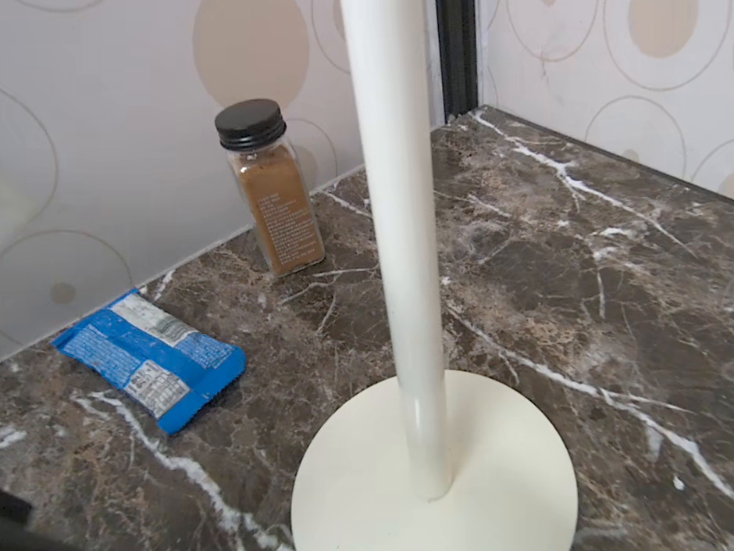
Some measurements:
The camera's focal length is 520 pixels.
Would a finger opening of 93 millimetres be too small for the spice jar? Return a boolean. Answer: False
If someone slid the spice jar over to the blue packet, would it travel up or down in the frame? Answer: down
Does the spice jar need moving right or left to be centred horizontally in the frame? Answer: right
